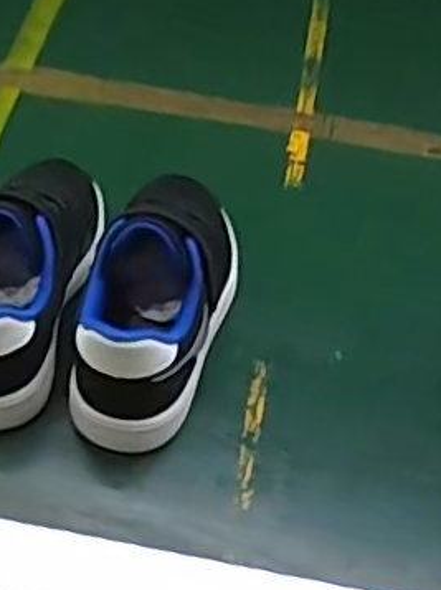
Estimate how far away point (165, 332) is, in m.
0.49
